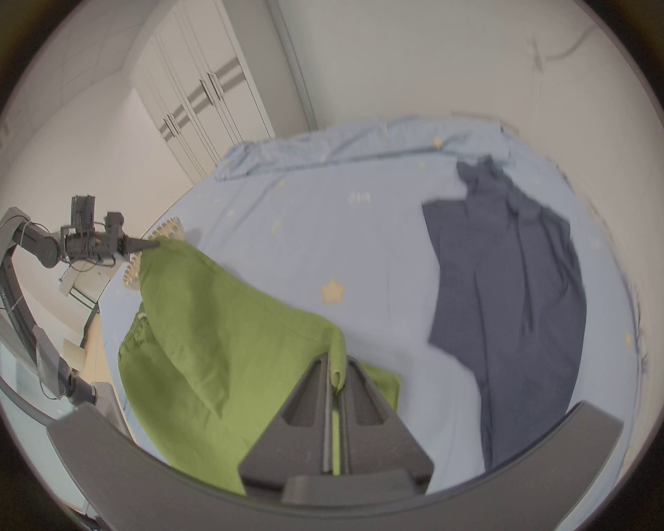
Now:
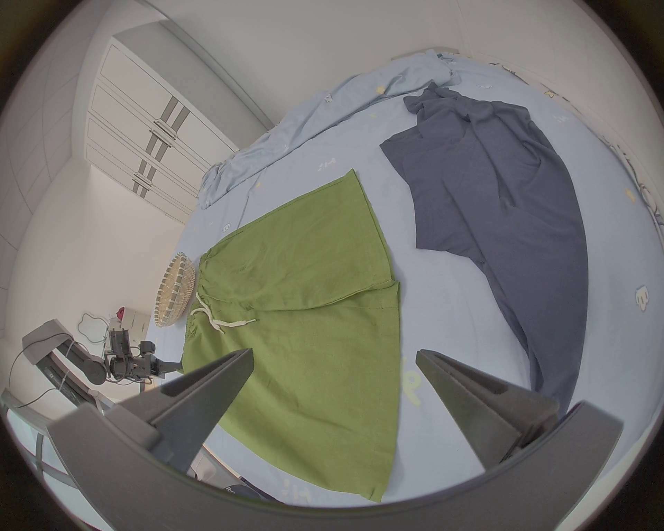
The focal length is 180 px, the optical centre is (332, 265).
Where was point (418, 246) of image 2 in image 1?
[430, 342]
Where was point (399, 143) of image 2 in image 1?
[443, 212]
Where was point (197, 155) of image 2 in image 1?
[234, 124]
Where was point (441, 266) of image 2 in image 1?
[444, 372]
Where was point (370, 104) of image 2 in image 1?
[422, 152]
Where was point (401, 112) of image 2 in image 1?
[451, 175]
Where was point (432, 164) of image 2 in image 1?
[470, 252]
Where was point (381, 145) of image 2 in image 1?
[423, 205]
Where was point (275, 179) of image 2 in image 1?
[299, 187]
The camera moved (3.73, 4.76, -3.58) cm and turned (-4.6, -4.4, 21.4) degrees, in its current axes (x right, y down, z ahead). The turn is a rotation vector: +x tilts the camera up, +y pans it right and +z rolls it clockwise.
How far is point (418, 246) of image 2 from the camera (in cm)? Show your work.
In image 1: (430, 342)
Lens distortion: too large to triangulate
Depth by eye ~ 21.1 cm
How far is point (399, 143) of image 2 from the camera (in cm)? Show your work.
In image 1: (443, 212)
Lens distortion: too large to triangulate
Depth by eye ~ 30.4 cm
